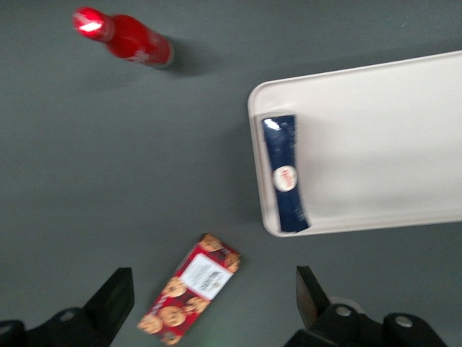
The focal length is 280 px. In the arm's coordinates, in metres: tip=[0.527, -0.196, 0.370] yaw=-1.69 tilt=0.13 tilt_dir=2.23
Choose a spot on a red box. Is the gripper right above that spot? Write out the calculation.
Red box: at (190, 288)
Going straight down, the gripper lands at: (242, 159)
Error right in the image ≈ -0.092 m
Error up in the image ≈ -0.230 m
Image right, in the arm's axes = (cos(yaw), sin(yaw)) = (cos(-1.69), sin(-1.69)) = (-0.119, -0.993)
Image up, in the arm's axes = (-sin(yaw), cos(yaw)) = (0.993, -0.119)
Move = error right × image right + error up × image up = -0.092 × (-0.119, -0.993) + (-0.230) × (0.993, -0.119) = (-0.217, 0.119) m
Target = tip + move = (0.527, -0.196) + (-0.217, 0.119) = (0.310, -0.077) m
Distance to move = √((-0.217)² + 0.119²) = 0.247 m
Lined up (within 0.02 m)? 0.247 ≥ 0.02, so no
